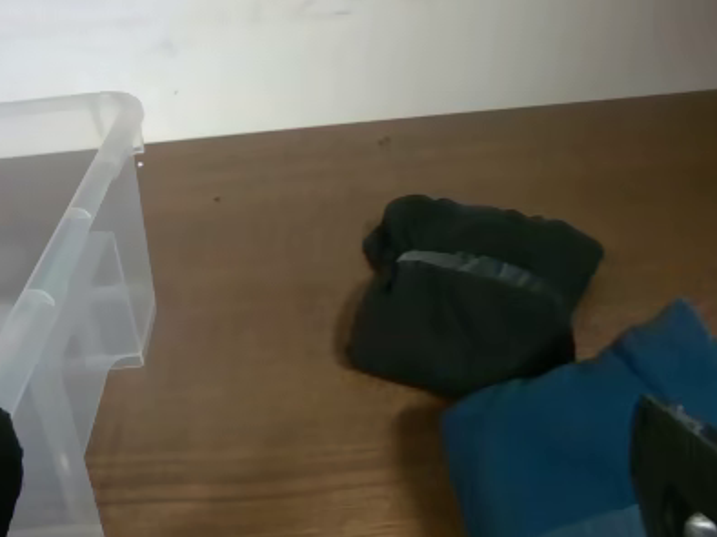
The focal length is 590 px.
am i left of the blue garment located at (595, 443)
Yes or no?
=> Yes
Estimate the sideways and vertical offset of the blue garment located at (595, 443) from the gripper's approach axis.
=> Right 10.6 centimetres, then down 8.8 centimetres
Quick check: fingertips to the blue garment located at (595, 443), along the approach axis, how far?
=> 8.8 centimetres
